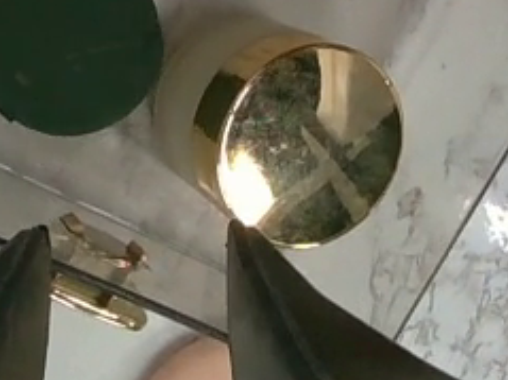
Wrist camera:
Q1. Given a maximum jaw aperture of 70 millimetres, is the round gold jar at pixel (x=277, y=117) too wide to be grasped between the jaws? (yes/no)
A1. no

Q2. Up or down: where is the round gold jar at pixel (x=277, y=117) in the image relative to the dark green disc at pixel (x=64, y=41)?
A2. down

Q3. Find the dark green disc at pixel (x=64, y=41) in the image. Is the round gold jar at pixel (x=277, y=117) to the right or left of it?
A3. right

